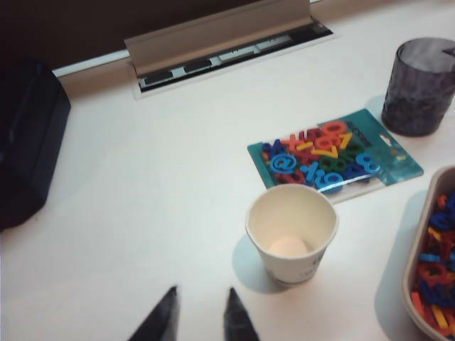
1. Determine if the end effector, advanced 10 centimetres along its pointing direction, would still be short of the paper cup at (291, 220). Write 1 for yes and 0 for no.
1
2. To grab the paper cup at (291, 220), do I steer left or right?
Right
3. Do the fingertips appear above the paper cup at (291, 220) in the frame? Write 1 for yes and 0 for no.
0
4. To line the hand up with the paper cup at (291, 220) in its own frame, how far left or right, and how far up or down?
Right by 6.5 centimetres and down by 11.9 centimetres
